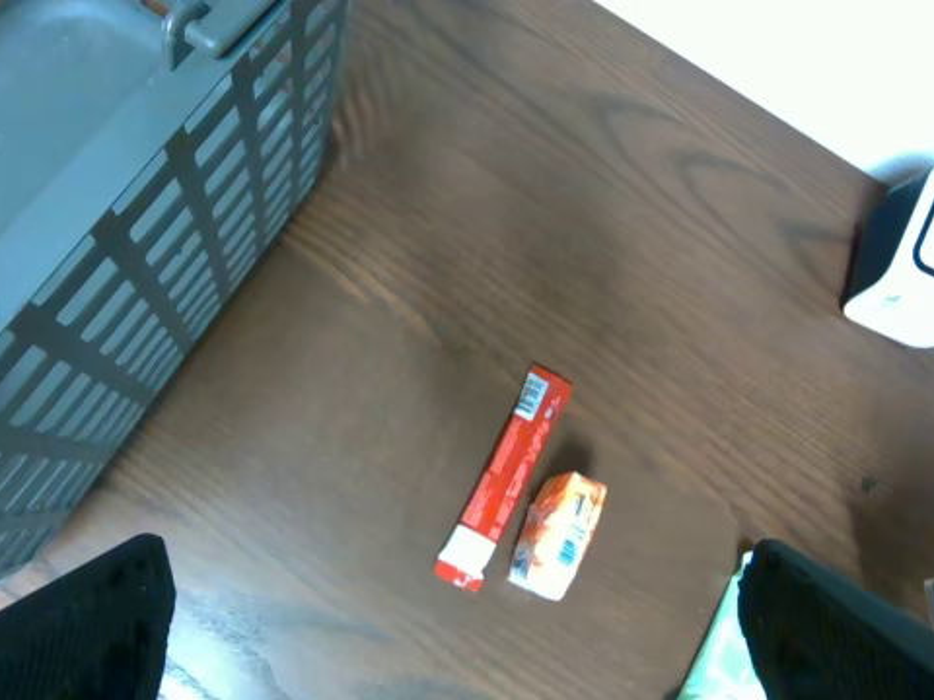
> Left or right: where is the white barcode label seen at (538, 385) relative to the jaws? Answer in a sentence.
For alignment with the white barcode label seen at (538, 385), the direction of travel is right.
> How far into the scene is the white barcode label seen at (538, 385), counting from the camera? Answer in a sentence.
The estimated depth of the white barcode label seen at (538, 385) from the camera is 0.446 m.
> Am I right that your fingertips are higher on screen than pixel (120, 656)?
Yes.
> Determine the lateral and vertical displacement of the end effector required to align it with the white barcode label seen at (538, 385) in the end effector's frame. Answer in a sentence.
Aligning the claw with the white barcode label seen at (538, 385) in the tool frame takes 0.053 m to the right and 0.147 m down.
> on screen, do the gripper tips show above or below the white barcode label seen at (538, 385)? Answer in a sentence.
In the image, the gripper tips are below the white barcode label seen at (538, 385).
